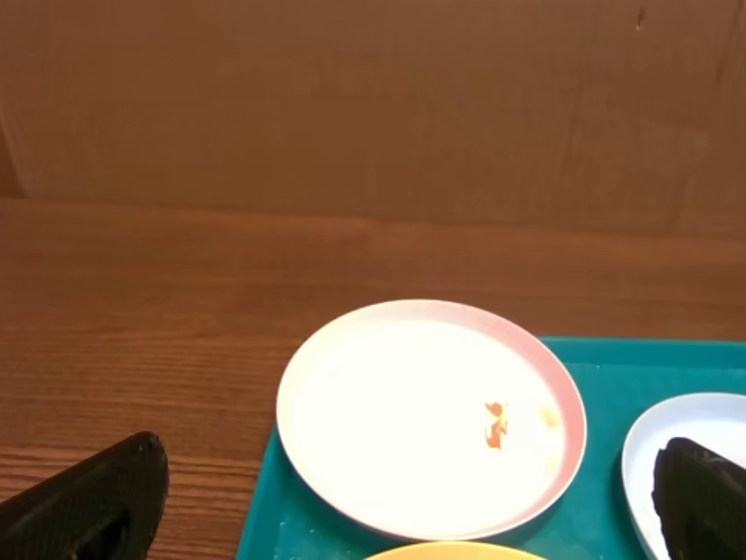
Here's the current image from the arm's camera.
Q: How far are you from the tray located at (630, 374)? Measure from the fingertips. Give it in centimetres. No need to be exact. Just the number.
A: 33
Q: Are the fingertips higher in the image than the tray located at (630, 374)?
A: no
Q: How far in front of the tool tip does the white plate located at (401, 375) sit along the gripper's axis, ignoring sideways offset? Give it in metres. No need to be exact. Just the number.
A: 0.22
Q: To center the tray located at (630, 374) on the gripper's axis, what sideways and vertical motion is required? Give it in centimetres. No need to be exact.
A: 17 right / 16 down
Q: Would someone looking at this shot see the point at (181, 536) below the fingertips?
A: yes
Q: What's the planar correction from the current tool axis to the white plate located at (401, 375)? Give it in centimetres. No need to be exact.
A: 1 left / 14 down
